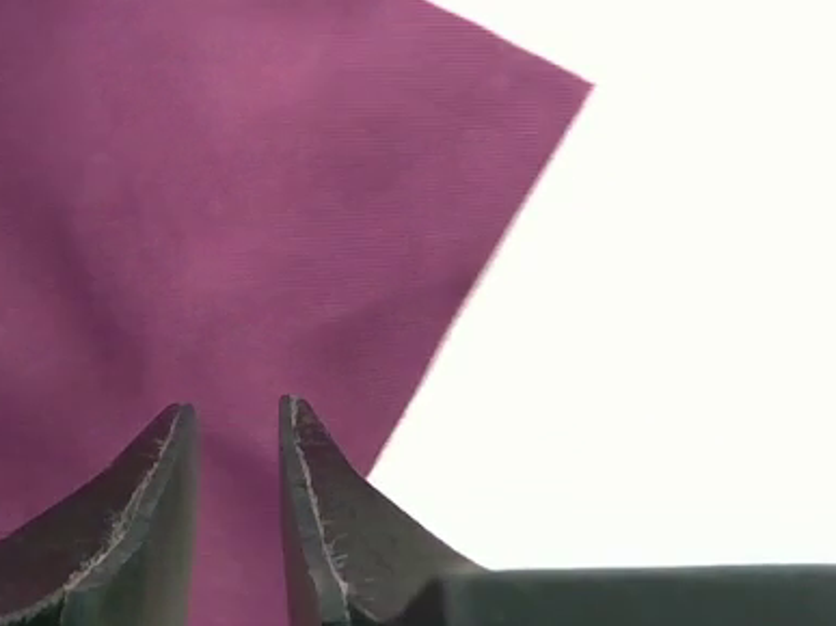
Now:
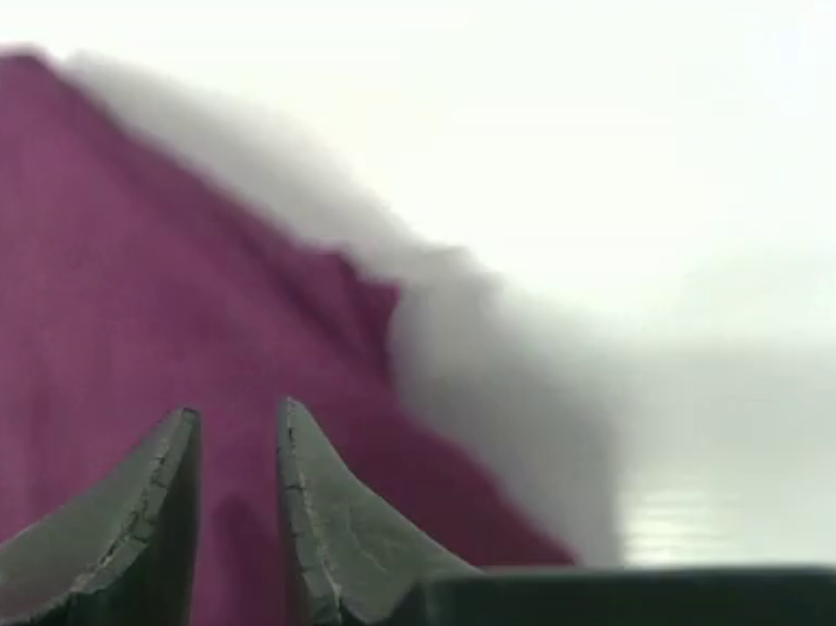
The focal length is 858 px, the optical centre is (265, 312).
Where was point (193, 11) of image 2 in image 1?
out of view
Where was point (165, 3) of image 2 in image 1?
out of view
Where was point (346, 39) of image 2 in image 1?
out of view
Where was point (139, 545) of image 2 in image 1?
on the gripper
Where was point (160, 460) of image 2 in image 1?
on the gripper
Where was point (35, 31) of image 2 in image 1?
out of view
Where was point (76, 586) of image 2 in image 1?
on the gripper
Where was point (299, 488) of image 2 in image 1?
on the gripper
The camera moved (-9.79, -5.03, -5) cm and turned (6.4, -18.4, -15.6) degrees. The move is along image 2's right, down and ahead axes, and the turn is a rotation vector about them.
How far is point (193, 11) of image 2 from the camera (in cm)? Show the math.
Match in image 1: out of view, so can't triangulate
Estimated depth ~ 33.7 cm
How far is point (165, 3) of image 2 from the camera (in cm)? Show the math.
Match in image 1: out of view, so can't triangulate
Estimated depth ~ 34.5 cm
